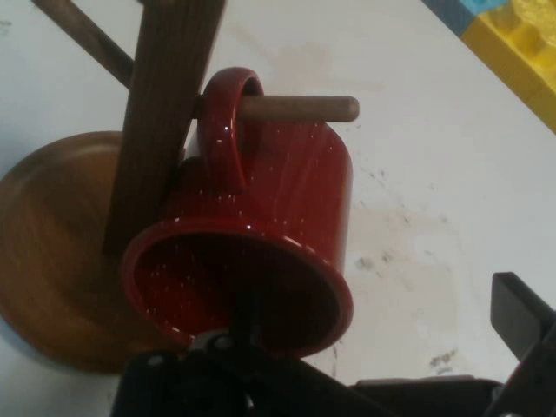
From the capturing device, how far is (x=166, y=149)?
20.9 cm

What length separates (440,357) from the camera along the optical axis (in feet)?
1.122

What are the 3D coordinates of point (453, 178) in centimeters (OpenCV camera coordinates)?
(14.6, -2.5, 44.3)

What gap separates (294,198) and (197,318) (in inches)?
3.35

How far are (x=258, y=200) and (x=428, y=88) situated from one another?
1.168 ft

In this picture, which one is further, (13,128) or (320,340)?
(13,128)

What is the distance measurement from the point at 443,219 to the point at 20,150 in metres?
0.301

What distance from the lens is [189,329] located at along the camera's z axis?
245 millimetres

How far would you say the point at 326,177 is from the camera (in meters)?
0.228

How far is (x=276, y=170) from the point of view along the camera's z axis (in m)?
0.213

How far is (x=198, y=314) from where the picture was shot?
0.254 metres

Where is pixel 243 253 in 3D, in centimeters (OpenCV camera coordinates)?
(-1.8, 2.3, 26.6)

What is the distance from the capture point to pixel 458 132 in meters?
0.481

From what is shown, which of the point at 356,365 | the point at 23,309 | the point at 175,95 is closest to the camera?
the point at 175,95

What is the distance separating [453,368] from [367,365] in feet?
0.204

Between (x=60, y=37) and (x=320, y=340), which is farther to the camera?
(x=60, y=37)

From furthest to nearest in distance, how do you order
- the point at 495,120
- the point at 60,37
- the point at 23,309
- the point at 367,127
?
the point at 495,120, the point at 367,127, the point at 60,37, the point at 23,309

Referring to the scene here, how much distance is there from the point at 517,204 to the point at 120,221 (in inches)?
13.57

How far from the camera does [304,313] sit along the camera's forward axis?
246mm

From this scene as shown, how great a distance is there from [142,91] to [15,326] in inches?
5.49

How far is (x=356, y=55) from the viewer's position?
489 mm

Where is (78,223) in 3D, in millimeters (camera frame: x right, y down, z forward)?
(-109, 9, 287)

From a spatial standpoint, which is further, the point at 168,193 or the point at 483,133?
the point at 483,133
